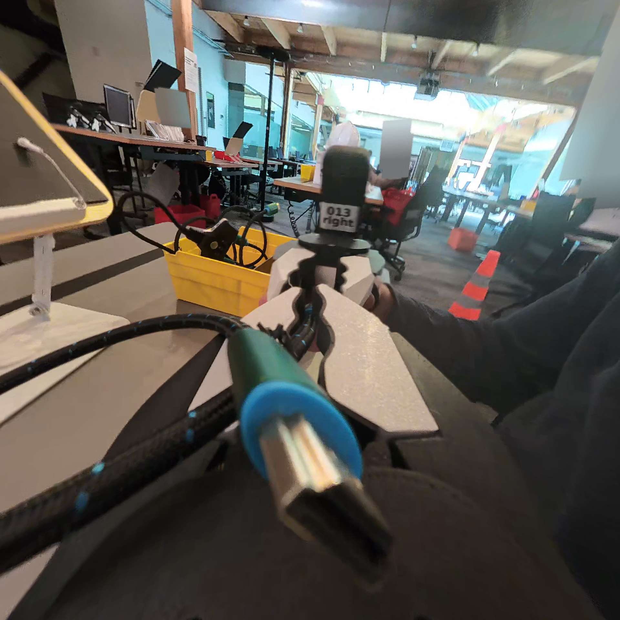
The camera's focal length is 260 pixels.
how far away is the spot at (438,8) from the camera in this shot
(Unit: feet)
Answer: roughly 9.7 ft
how far away is the spot at (187,289) from the camera in this shot
(Unit: feet)
Answer: roughly 1.5 ft
how far away is the spot at (528,137) from the camera in this shot
(Unit: feet)
Answer: roughly 16.4 ft
how far away is the spot at (418,202) from the camera in this shot
(Unit: feet)
Answer: roughly 7.8 ft
how far away is the spot at (149,190) from the camera in this shot
(Unit: feet)
Answer: roughly 10.6 ft
how far away is the spot at (94,16) from the camera in this shot
(Unit: feet)
Answer: roughly 15.0 ft
Check: the spot at (411,380) nearer than 0.6 ft to camera? Answer yes or no.
Answer: yes
Tell me how far it is between the spot at (187,289) and the spot at (418,202). (Unit: feet)
Answer: roughly 8.1 ft
